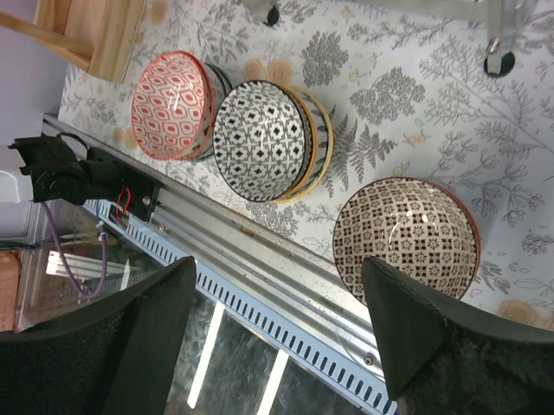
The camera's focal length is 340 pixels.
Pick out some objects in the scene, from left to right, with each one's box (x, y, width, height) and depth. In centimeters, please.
1. wooden rack: [0, 0, 145, 83]; 51.9 cm
2. red patterned bowl: [132, 51, 77, 109]; 41.7 cm
3. black and white patterned bowl: [213, 80, 98, 122]; 37.7 cm
4. brown patterned bowl: [332, 177, 148, 127]; 25.4 cm

